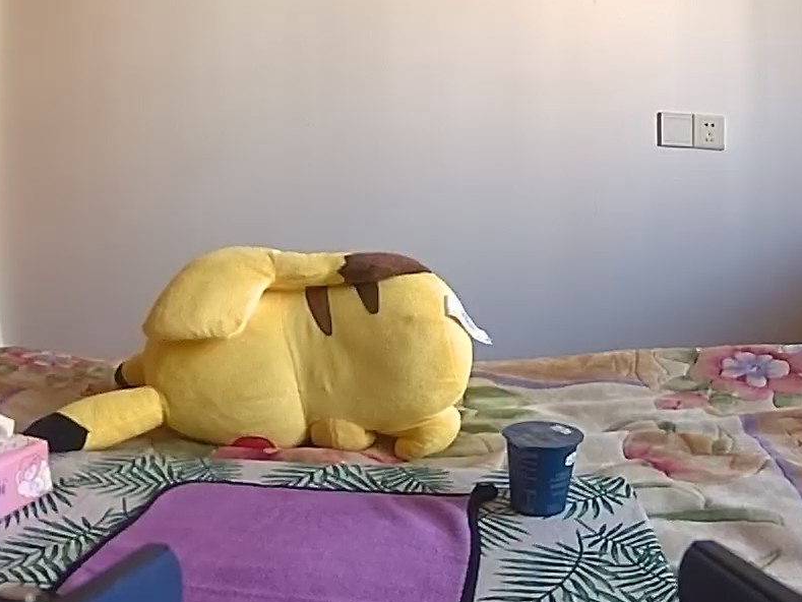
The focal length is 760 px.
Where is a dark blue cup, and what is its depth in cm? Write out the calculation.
Location: (540, 469)
Opposite edges: (507, 469), (573, 469)
Apparent size = 573 - 507 = 66 px
Physical size ~ 5.3 cm
Distance = focal length * physical size / apparent size = 760 * 5.3 / 66 = 61.0 cm
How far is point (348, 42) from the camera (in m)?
1.63
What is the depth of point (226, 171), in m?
1.73
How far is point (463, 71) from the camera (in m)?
1.62
